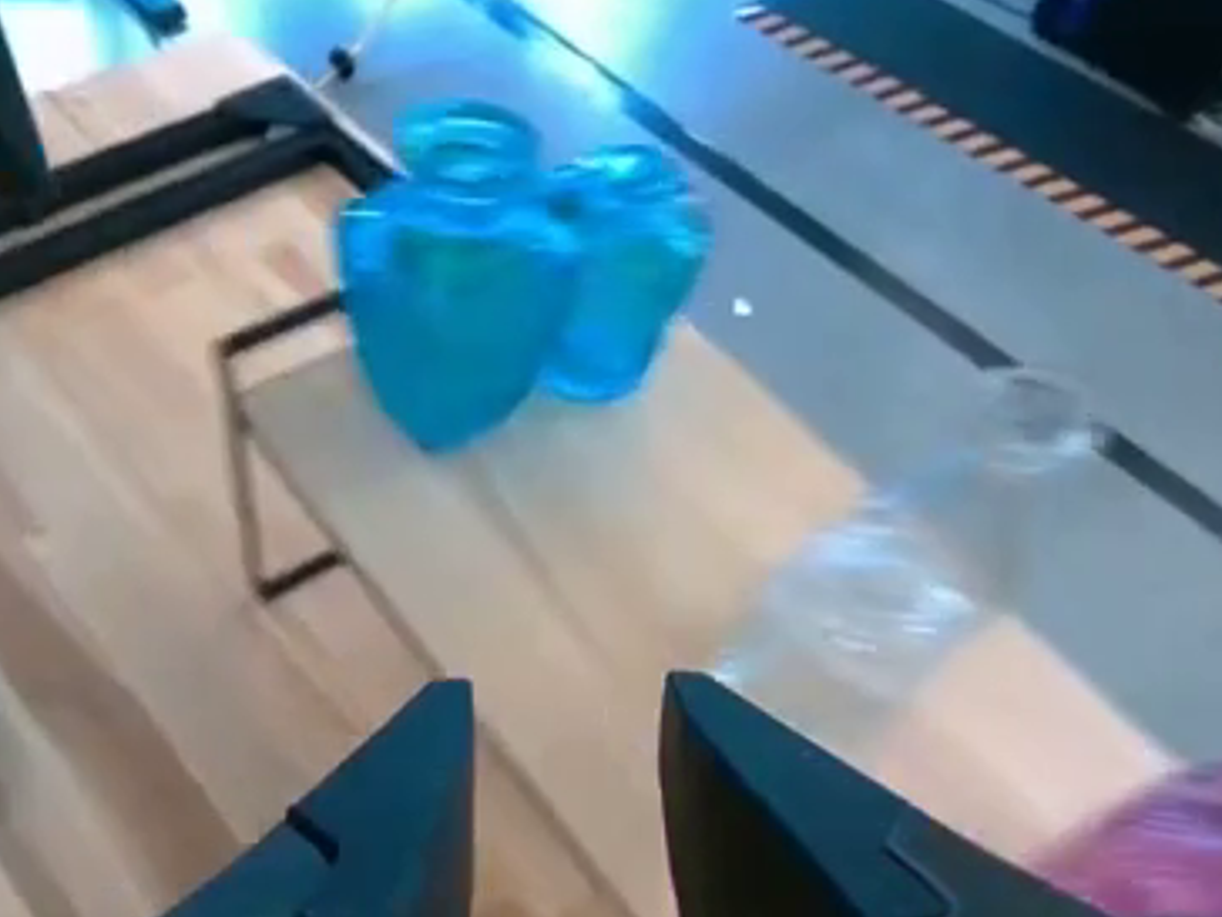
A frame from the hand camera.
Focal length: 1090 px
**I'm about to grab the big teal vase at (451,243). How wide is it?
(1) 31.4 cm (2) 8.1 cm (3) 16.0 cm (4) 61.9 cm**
(2) 8.1 cm

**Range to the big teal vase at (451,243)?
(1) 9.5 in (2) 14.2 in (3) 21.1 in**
(2) 14.2 in

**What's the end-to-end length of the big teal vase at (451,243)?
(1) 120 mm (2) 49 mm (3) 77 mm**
(1) 120 mm

